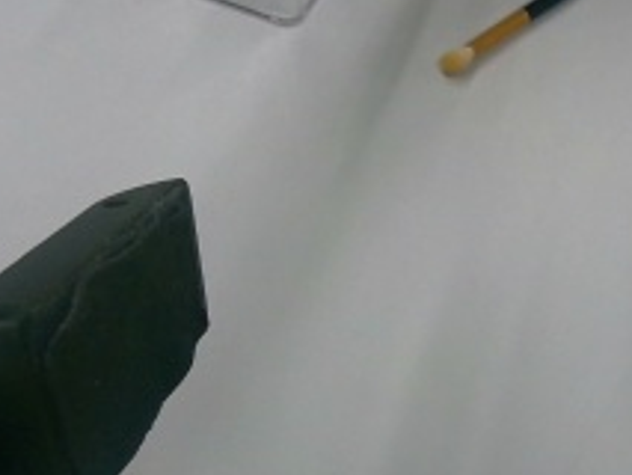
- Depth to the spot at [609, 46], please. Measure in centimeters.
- 26.6 cm
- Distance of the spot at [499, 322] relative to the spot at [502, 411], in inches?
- 1.2 in
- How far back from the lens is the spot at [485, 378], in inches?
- 8.3 in
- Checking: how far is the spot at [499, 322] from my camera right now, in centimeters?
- 21.9 cm
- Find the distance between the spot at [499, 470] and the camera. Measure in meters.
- 0.198 m
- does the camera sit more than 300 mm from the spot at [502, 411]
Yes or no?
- No
